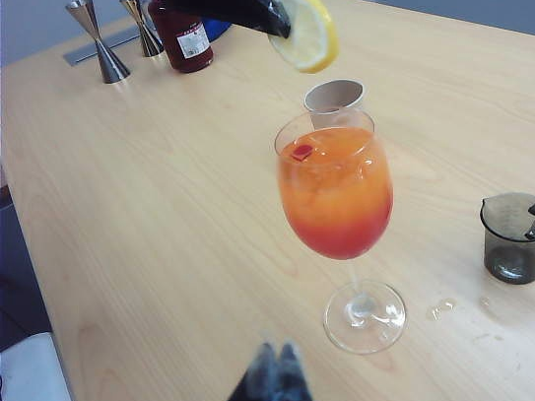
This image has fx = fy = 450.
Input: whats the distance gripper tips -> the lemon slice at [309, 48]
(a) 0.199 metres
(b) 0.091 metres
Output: (a) 0.199 metres
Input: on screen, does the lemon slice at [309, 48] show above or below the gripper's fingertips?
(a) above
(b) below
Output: (a) above
